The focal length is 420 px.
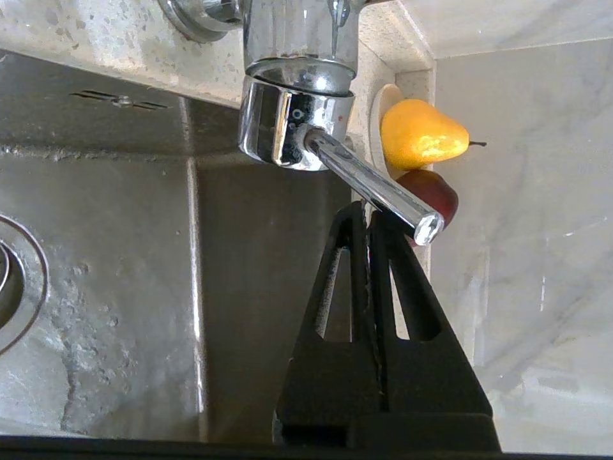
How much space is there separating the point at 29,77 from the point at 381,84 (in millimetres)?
390

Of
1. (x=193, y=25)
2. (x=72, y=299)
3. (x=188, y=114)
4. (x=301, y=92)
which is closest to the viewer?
(x=301, y=92)

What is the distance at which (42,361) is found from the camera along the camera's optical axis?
385 mm

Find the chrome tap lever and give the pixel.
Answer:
(373, 185)

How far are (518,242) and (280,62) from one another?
1.423ft

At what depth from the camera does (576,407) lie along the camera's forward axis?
473mm

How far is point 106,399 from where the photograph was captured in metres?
0.440

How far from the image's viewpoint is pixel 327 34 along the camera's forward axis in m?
0.158

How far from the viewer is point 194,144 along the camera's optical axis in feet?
1.409

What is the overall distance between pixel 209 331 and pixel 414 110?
1.243 ft

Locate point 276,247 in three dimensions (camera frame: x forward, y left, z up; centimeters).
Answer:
(50.3, 3.5, -2.1)

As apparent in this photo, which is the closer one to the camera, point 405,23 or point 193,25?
point 193,25

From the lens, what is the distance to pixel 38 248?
0.382 m

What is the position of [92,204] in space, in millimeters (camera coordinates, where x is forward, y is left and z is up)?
(427, 214, 25)

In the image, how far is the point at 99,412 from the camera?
43.2 cm

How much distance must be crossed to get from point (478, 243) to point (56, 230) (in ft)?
1.526

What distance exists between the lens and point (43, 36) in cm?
16.6
